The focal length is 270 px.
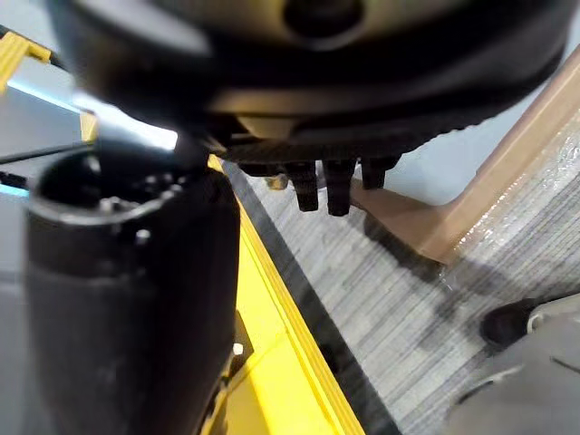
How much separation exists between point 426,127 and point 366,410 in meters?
0.71

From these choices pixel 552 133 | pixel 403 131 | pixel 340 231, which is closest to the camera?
pixel 403 131

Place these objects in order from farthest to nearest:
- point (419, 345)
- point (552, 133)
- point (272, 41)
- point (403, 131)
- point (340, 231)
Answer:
point (340, 231), point (419, 345), point (552, 133), point (403, 131), point (272, 41)

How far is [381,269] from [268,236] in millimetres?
410

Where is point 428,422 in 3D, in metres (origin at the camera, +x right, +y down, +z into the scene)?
(0.257, 0.389, 0.535)

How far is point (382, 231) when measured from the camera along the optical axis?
669 millimetres

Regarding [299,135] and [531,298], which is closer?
[299,135]

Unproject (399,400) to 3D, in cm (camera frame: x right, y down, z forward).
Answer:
(21.4, 36.9, 57.5)

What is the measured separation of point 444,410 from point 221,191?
2.156 feet

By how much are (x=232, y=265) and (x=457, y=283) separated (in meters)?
0.59

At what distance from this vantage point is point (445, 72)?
0.05m

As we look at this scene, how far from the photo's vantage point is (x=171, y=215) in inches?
1.86

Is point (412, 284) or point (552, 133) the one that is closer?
point (552, 133)

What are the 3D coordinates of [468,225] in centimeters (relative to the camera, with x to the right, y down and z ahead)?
(30.7, 0.4, 49.1)

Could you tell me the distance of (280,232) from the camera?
897 mm

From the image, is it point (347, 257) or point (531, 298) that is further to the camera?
point (347, 257)

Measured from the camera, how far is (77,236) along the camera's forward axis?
0.137ft

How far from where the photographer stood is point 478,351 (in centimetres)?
50.5

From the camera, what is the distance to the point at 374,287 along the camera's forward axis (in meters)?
0.66

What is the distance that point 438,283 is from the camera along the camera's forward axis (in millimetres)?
568

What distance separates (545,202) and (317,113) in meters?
0.60

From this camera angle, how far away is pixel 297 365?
1.616 feet

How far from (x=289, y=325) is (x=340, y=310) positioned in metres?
0.21
